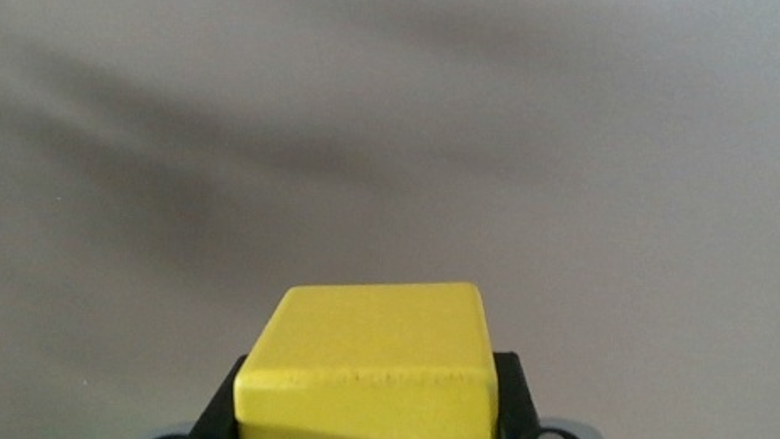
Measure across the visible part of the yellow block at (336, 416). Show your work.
Actual span ≈ 5.0 cm
Edge pixels: (237, 416), (495, 416)
Apparent span = 495 - 237 = 258 px
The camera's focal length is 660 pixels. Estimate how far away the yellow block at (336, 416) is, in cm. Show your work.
Distance = focal length * actual span / apparent span = 660 * 5.0 / 258 = 12.8 cm
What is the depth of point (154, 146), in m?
0.484
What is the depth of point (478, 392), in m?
0.125
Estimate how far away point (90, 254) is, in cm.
53.2
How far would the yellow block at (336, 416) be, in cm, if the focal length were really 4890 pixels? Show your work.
Distance = focal length * actual span / apparent span = 4890 * 5.0 / 258 = 94.8 cm
